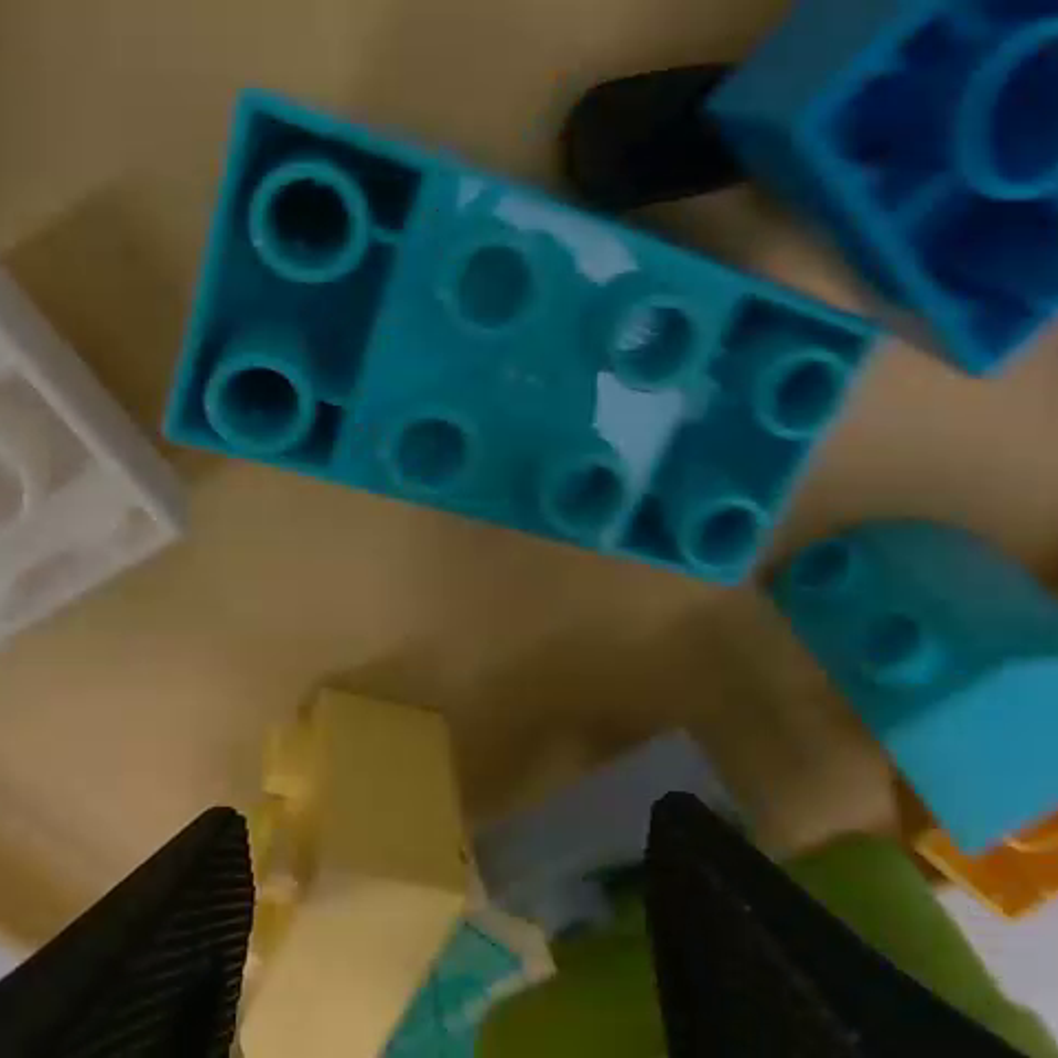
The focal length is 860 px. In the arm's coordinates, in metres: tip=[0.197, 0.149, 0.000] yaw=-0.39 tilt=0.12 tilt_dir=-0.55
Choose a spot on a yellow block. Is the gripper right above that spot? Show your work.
Yellow block: at (362, 884)
Going straight down, the gripper lands at: (431, 658)
Gap right in the image ≈ -0.011 m
Gap up in the image ≈ -0.012 m
Image right, in the arm's axes = (cos(yaw), sin(yaw)) = (cos(-0.39), sin(-0.39)) = (0.925, -0.380)
Image up, in the arm's axes = (-sin(yaw), cos(yaw)) = (0.380, 0.925)
Move = gap right × image right + gap up × image up = -0.011 × (0.925, -0.380) + (-0.012) × (0.380, 0.925) = (-0.015, -0.007) m
Target = tip + move = (0.197, 0.149) + (-0.015, -0.007) = (0.182, 0.142) m
Length of the move = √((-0.015)² + (-0.007)²) = 0.017 m
Lined up (within 0.02 m)? 0.017 < 0.02, so yes
